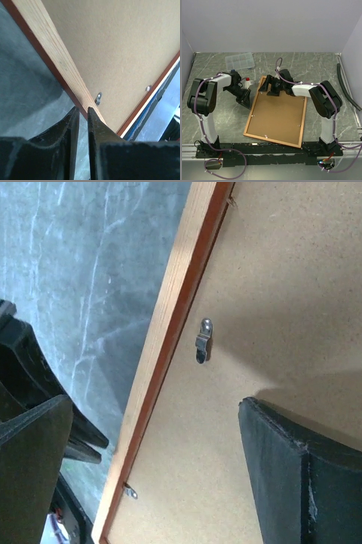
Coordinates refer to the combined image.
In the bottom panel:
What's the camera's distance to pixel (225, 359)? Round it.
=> approx. 6 inches
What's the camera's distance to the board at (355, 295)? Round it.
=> approx. 4 inches
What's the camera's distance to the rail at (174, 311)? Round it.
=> approx. 7 inches
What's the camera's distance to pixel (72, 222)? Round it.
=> approx. 11 inches
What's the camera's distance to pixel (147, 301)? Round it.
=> approx. 9 inches
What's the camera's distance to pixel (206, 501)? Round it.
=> approx. 8 inches
